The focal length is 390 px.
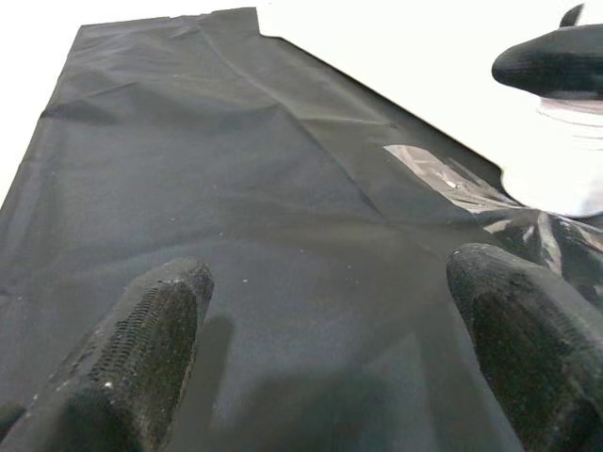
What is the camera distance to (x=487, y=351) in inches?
3.27

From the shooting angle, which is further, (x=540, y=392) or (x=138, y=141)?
(x=138, y=141)

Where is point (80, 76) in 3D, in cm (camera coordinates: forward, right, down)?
(35.4, -20.7, -13.8)

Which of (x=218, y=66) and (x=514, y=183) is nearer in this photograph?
(x=514, y=183)

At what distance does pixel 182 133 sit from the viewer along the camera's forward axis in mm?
280

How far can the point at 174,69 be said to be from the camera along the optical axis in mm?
383

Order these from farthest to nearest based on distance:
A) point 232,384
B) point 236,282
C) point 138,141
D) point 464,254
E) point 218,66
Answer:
point 218,66 > point 138,141 > point 236,282 > point 232,384 > point 464,254

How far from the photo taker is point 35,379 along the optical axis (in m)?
0.139

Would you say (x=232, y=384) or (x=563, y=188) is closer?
(x=232, y=384)

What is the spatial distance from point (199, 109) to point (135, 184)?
0.091 meters

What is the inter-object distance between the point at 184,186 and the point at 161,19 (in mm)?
423

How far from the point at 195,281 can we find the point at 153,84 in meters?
0.295

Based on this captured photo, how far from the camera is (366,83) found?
324 mm

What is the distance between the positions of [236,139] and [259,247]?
0.109 m

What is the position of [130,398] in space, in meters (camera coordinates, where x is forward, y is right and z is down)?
(0.062, -0.028, 0.028)

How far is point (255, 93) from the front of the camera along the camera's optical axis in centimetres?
32.2

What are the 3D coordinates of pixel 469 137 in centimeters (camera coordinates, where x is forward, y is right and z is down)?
(24.0, 10.4, -5.5)

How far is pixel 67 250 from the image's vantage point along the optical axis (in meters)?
0.189

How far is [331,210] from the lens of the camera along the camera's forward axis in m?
0.210

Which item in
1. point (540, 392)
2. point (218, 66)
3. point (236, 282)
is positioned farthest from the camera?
point (218, 66)

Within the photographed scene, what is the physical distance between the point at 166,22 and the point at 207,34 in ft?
0.299

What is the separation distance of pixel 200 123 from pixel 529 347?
266 millimetres

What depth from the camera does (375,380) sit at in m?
0.137
